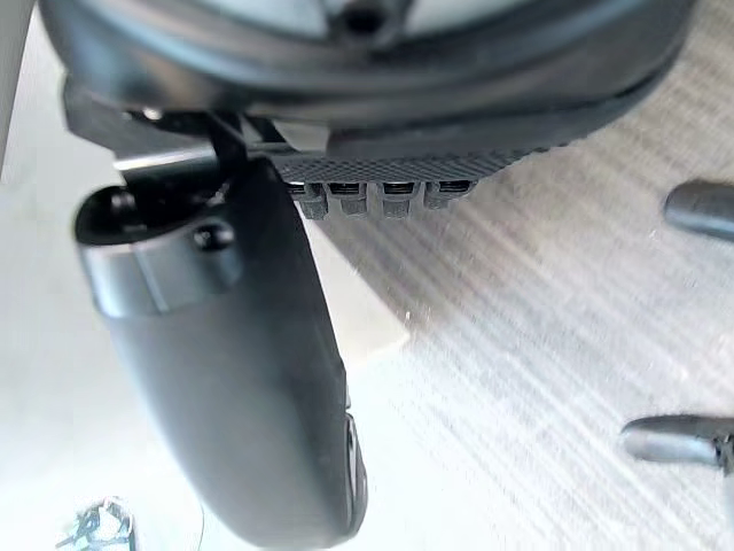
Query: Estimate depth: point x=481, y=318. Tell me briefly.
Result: From the lens, point x=481, y=318 is about 62 centimetres away.
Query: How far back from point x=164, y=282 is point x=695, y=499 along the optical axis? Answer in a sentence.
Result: Relative to the camera, point x=695, y=499 is deeper than point x=164, y=282 by 45 centimetres.
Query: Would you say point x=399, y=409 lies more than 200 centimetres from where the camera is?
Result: no
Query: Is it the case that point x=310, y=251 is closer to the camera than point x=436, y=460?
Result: yes
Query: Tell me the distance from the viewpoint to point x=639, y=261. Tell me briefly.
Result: The image puts point x=639, y=261 at a depth of 50 centimetres.
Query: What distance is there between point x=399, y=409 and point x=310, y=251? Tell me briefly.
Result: The straight-line distance between point x=399, y=409 and point x=310, y=251 is 71 centimetres.
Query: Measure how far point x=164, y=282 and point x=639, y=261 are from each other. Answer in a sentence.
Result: In the real scene, point x=164, y=282 and point x=639, y=261 are separated by 62 centimetres, point to point.
